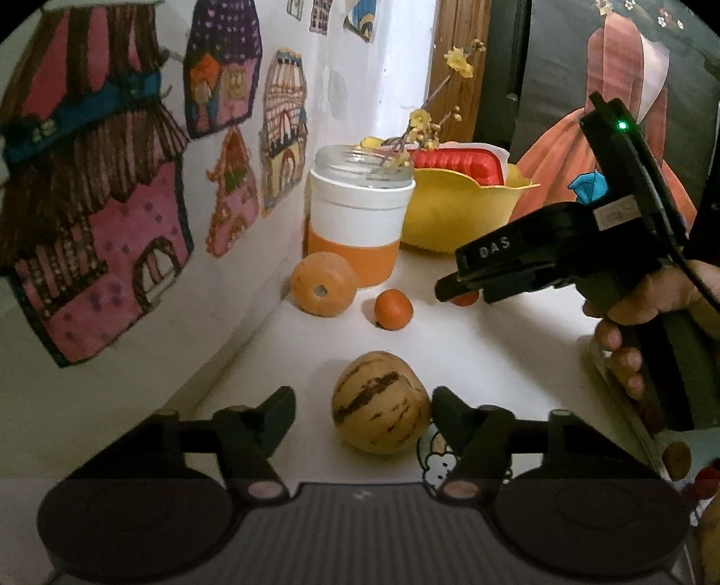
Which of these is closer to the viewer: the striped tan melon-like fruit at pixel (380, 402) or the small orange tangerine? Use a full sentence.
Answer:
Looking at the striped tan melon-like fruit at pixel (380, 402) and the small orange tangerine, what sits nearer the lens is the striped tan melon-like fruit.
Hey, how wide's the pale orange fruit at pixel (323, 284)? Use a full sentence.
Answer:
From the image, the width of the pale orange fruit at pixel (323, 284) is estimated at 48 millimeters.
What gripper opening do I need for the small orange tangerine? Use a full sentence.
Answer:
The real-world width of the small orange tangerine is close to 29 millimeters.
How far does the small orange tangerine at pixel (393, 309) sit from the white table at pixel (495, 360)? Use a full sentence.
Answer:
The segment joining the white table and the small orange tangerine has a length of 85 millimeters.
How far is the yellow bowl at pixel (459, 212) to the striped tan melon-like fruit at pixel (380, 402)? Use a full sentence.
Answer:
From the yellow bowl to the striped tan melon-like fruit at pixel (380, 402) it is 221 millimeters.
